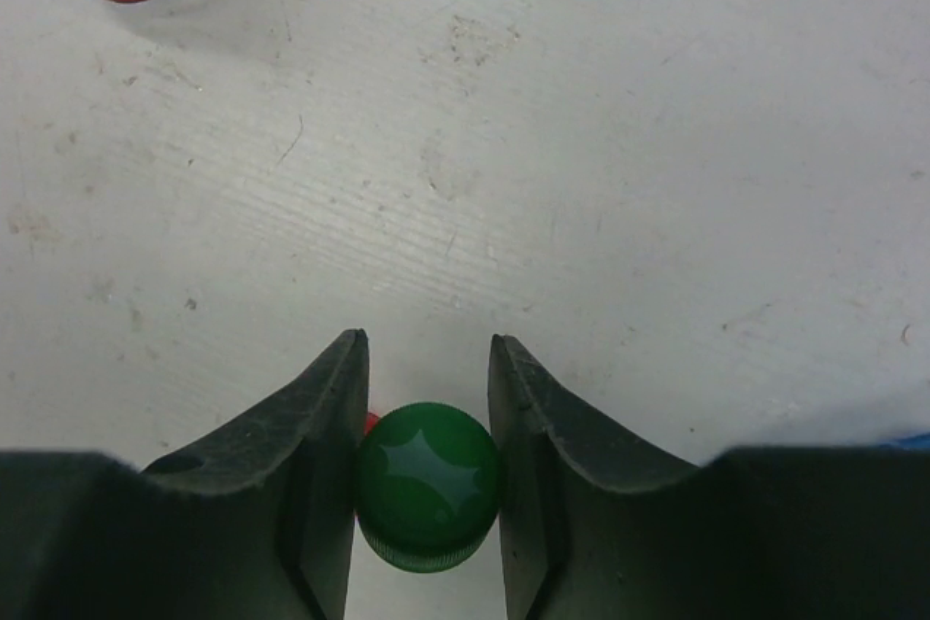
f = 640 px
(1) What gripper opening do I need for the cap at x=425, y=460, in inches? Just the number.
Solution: 1.0
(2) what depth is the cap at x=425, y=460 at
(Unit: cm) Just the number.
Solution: 11.1
